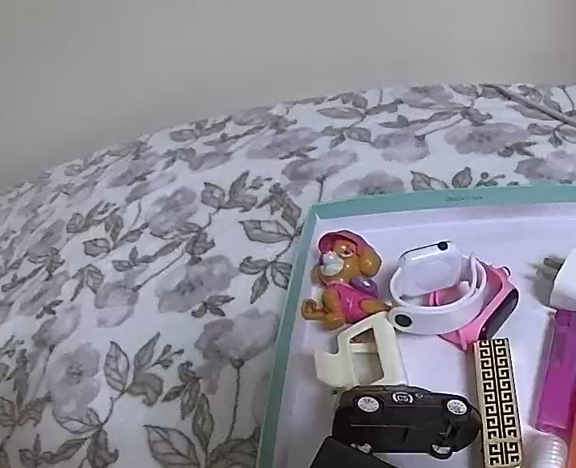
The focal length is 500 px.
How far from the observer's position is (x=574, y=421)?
0.20 meters

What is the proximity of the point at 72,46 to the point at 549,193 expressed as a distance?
2.185 ft

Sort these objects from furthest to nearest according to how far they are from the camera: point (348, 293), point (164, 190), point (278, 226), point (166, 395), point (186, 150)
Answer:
point (186, 150)
point (164, 190)
point (278, 226)
point (166, 395)
point (348, 293)

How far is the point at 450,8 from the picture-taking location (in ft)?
1.67

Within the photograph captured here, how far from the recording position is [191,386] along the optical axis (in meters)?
0.33

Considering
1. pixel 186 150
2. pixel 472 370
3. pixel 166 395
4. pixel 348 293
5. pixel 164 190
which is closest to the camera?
pixel 472 370

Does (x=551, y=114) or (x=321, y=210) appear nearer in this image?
(x=321, y=210)

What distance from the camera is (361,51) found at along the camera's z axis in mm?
571

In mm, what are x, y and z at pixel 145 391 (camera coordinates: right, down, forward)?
(-108, 105, 337)

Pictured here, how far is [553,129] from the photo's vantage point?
42.7 centimetres

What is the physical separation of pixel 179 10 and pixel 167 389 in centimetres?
48.1

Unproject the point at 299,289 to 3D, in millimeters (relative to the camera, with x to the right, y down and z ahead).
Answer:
(8, 37, 331)

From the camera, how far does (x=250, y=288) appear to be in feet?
1.24

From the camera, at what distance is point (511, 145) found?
1.370 feet

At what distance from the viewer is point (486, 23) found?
50.8 centimetres

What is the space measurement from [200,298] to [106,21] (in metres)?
0.47

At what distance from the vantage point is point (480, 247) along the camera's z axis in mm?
331

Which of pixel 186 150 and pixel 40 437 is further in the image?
pixel 186 150

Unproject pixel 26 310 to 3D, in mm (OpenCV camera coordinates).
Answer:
(-289, 58, 481)

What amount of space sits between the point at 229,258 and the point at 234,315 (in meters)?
0.07

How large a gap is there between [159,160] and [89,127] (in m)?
0.21

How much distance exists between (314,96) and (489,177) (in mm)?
289
